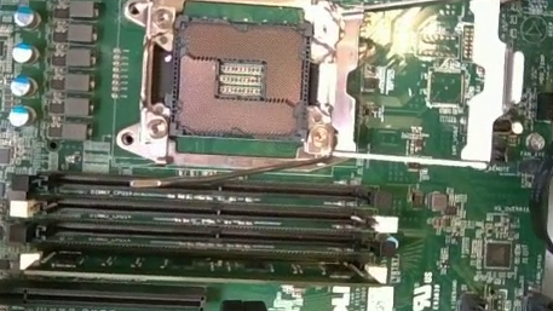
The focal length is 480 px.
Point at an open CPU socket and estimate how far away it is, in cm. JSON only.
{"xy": [240, 78], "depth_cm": 20.7}
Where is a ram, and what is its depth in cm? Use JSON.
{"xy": [199, 266], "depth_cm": 19.8}
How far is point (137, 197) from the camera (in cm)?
20.7
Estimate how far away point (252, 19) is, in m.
0.207
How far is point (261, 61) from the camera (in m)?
0.206
